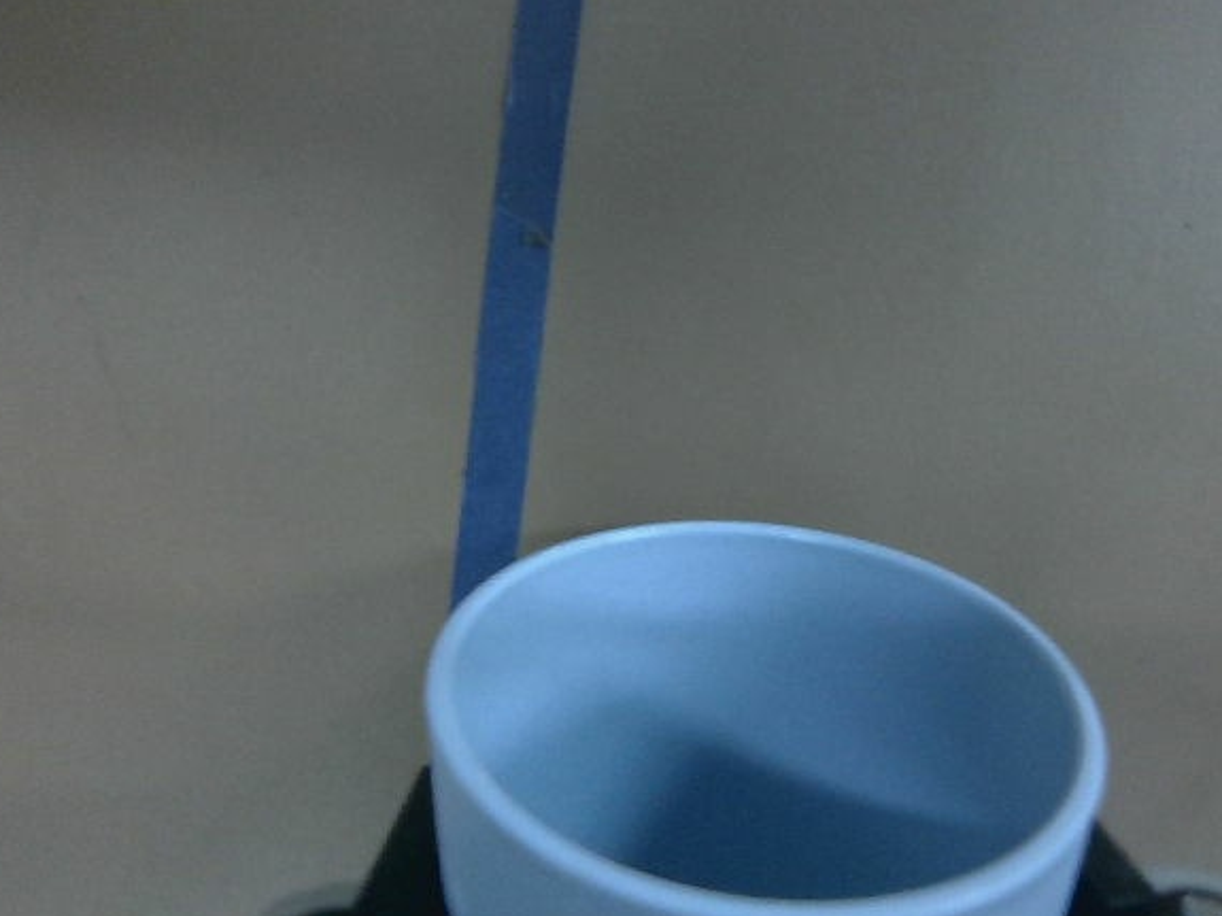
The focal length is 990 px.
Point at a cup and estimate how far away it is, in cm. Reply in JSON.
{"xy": [819, 734], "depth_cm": 15.6}
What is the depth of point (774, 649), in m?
0.158
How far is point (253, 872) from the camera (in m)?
0.173
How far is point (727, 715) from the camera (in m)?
0.159
